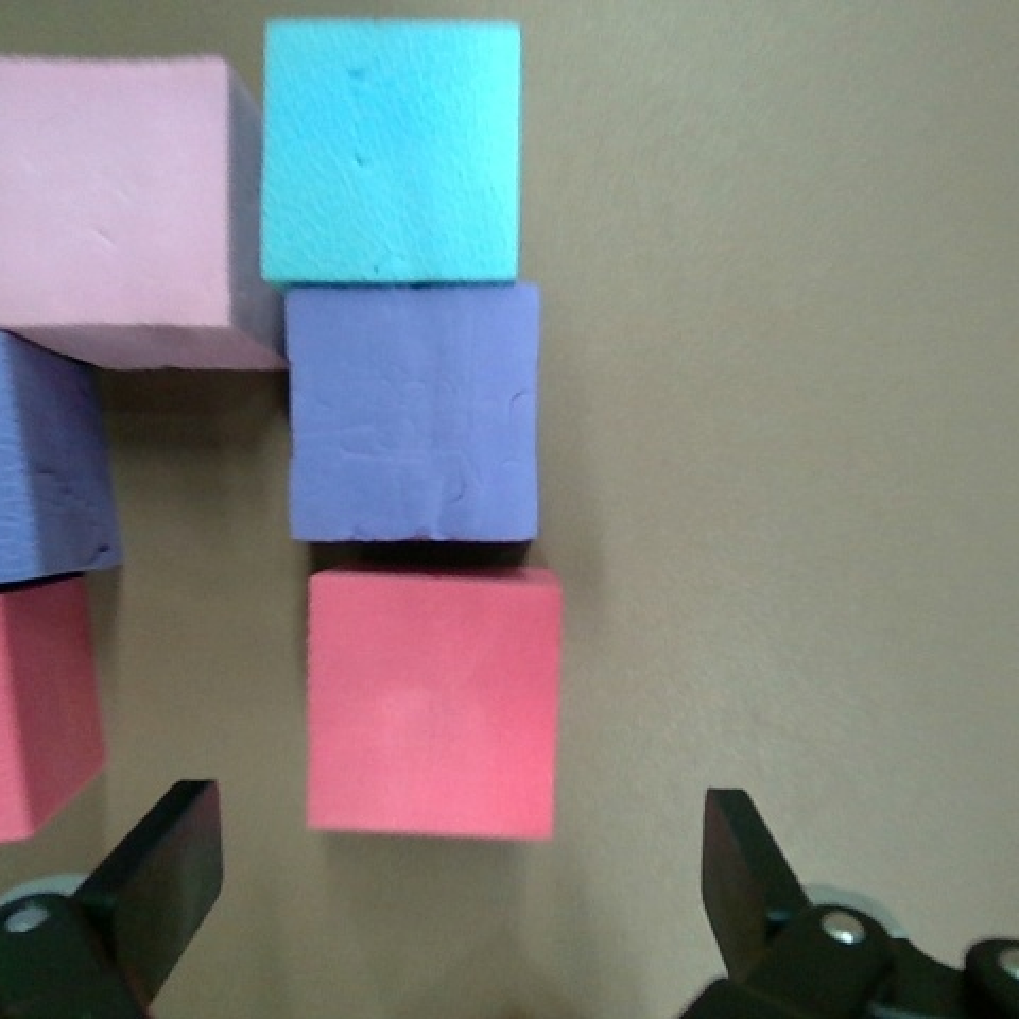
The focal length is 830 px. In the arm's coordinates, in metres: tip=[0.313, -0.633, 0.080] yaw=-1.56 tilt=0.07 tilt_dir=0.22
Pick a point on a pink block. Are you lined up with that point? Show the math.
Pink block: pixel (432, 667)
Going straight down, the gripper lands at: (472, 791)
Gap right in the picture ≈ -0.008 m
Gap up in the picture ≈ 0.029 m
Picture right, in the arm's axes = (cos(yaw), sin(yaw)) = (cos(-1.56), sin(-1.56)) = (0.011, -1.000)
Picture up, in the arm's axes = (-sin(yaw), cos(yaw)) = (1.000, 0.011)
Move = gap right · picture right + gap up · picture up = -0.008 · (0.011, -1.000) + 0.029 · (1.000, 0.011) = (0.029, 0.008) m
Goal = tip + move = (0.313, -0.633) + (0.029, 0.008) = (0.342, -0.625) m
Length of the move = √(0.029² + 0.008²) = 0.030 m
Lined up (within 0.02 m)? 0.030 ≥ 0.02, so no
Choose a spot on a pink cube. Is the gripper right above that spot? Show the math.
Pink cube: pixel (115, 164)
Going straight down, the gripper lands at: (472, 791)
Gap right in the picture ≈ -0.079 m
Gap up in the picture ≈ 0.146 m
Picture right, in the arm's axes = (cos(yaw), sin(yaw)) = (cos(-1.56), sin(-1.56)) = (0.011, -1.000)
Picture up, in the arm's axes = (-sin(yaw), cos(yaw)) = (1.000, 0.011)
Move = gap right · picture right + gap up · picture up = -0.079 · (0.011, -1.000) + 0.146 · (1.000, 0.011) = (0.145, 0.081) m
Goal = tip + move = (0.313, -0.633) + (0.145, 0.081) = (0.458, -0.552) m
Length of the move = √(0.145² + 0.081²) = 0.166 m
Lined up (within 0.02 m)? 0.166 ≥ 0.02, so no
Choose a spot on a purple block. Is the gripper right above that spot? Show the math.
Purple block: pixel (412, 381)
Going straight down, the gripper lands at: (472, 791)
Gap right in the picture ≈ -0.012 m
Gap up in the picture ≈ 0.094 m
Picture right, in the arm's axes = (cos(yaw), sin(yaw)) = (cos(-1.56), sin(-1.56)) = (0.011, -1.000)
Picture up, in the arm's axes = (-sin(yaw), cos(yaw)) = (1.000, 0.011)
Move = gap right · picture right + gap up · picture up = -0.012 · (0.011, -1.000) + 0.094 · (1.000, 0.011) = (0.094, 0.013) m
Goal = tip + move = (0.313, -0.633) + (0.094, 0.013) = (0.407, -0.620) m
Length of the move = √(0.094² + 0.013²) = 0.095 m
Lined up (within 0.02 m)? 0.095 ≥ 0.02, so no
